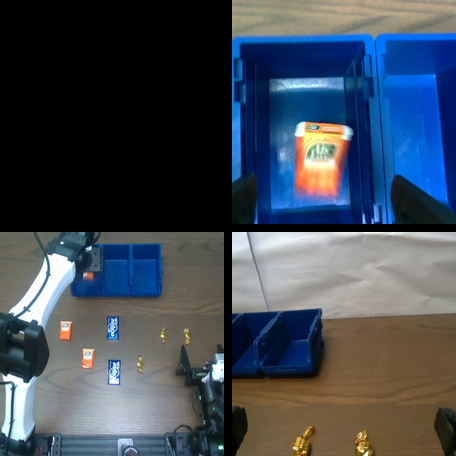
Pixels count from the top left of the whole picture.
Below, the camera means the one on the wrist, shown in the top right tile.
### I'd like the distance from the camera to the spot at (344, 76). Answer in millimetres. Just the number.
209

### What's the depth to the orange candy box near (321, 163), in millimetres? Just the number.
162

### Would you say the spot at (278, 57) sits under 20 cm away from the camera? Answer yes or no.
yes

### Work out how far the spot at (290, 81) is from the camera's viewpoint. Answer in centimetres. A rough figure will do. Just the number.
20

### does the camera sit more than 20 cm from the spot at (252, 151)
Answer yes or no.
no

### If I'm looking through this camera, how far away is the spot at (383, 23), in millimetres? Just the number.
238

